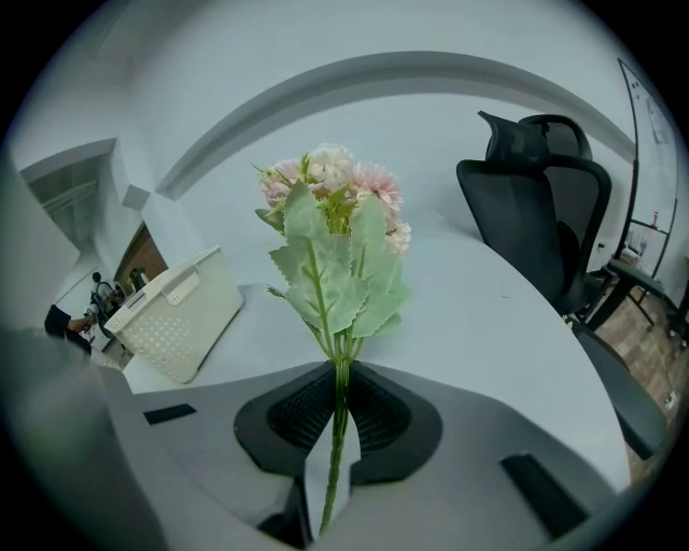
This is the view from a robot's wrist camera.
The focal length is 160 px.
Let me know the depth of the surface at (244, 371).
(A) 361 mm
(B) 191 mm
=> B
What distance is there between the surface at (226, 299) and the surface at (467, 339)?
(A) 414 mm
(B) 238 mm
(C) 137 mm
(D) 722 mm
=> A
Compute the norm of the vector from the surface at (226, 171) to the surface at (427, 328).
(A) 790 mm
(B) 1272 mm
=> B
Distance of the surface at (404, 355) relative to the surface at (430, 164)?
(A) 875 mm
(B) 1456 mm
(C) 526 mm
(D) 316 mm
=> A
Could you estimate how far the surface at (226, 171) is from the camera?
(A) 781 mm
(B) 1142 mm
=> A
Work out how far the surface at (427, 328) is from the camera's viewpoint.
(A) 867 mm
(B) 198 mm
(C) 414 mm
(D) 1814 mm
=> B
